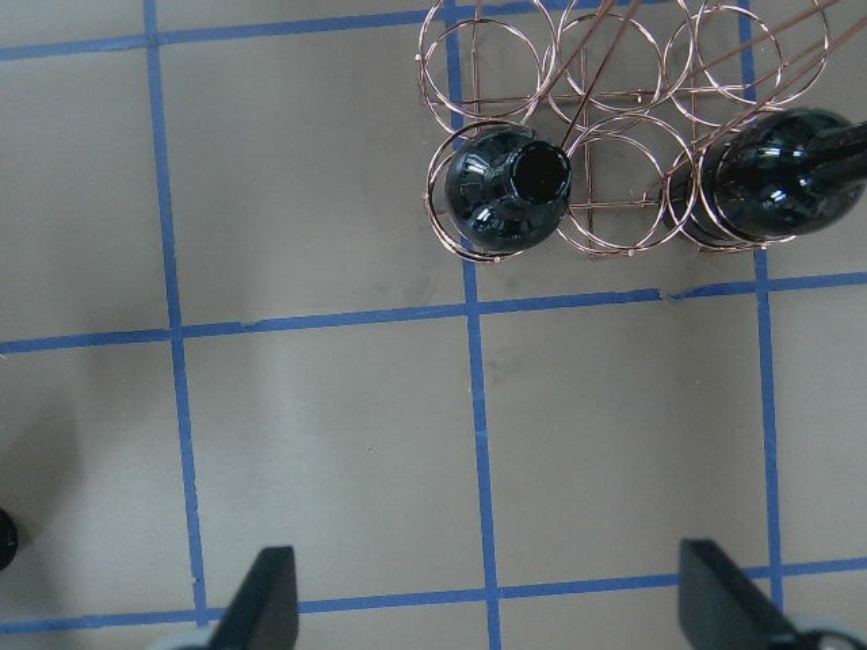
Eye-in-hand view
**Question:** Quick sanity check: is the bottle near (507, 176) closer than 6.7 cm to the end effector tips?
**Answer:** No

